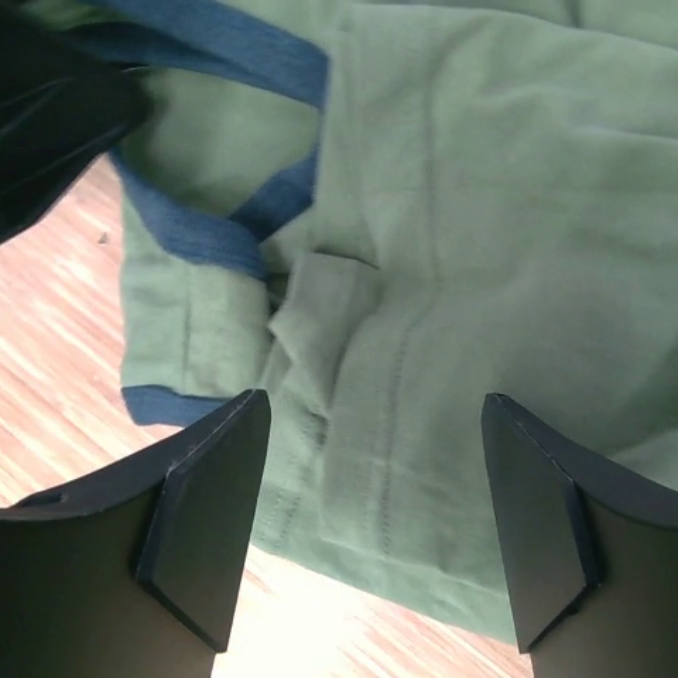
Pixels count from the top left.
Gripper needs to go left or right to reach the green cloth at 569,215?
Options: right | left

right

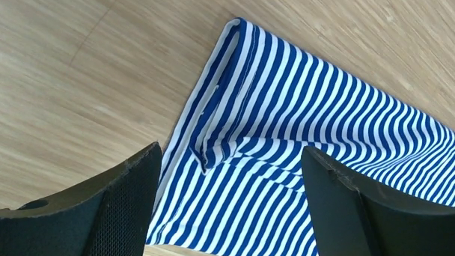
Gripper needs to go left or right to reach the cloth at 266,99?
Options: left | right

right

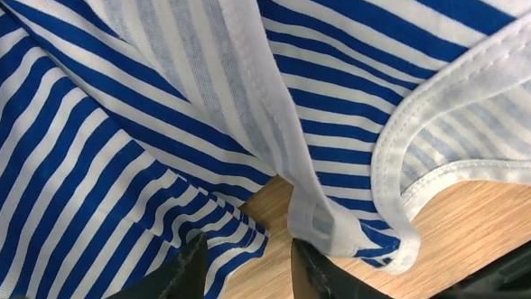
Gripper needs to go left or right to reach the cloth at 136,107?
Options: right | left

left

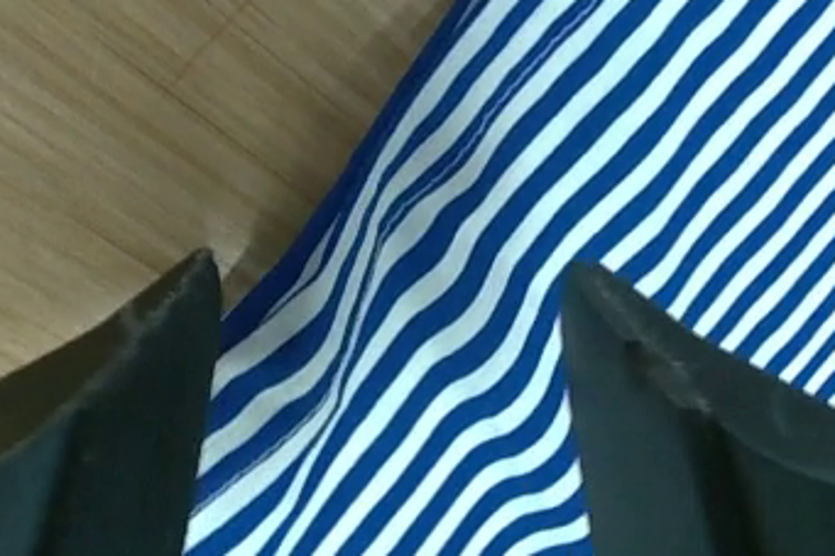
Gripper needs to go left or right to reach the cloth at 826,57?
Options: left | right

right

